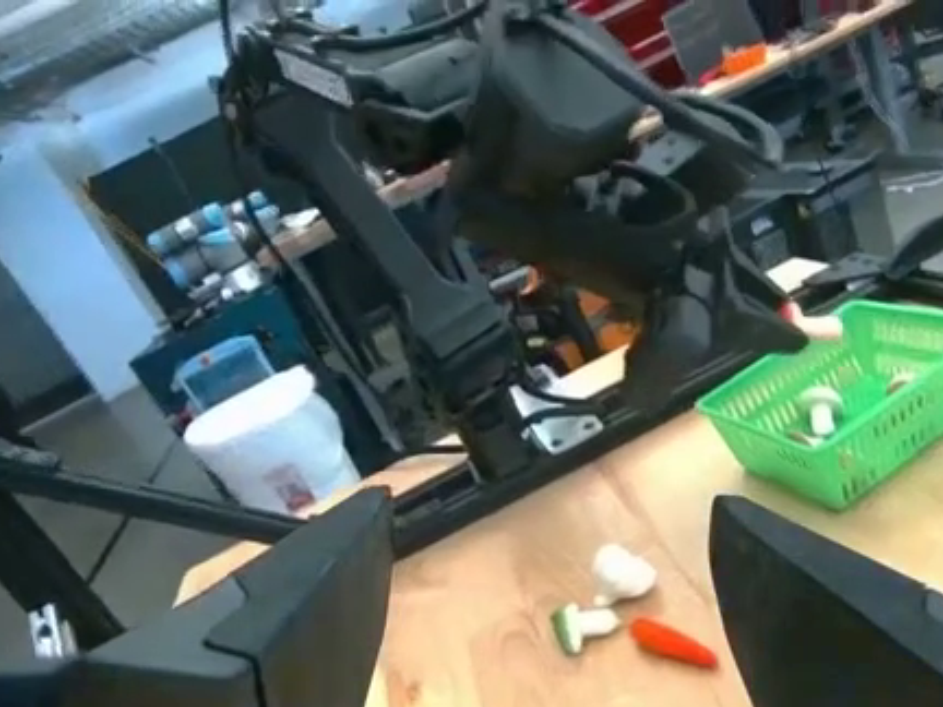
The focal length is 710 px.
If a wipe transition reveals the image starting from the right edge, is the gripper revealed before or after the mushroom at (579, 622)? after
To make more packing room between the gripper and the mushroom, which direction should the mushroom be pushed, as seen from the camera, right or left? right
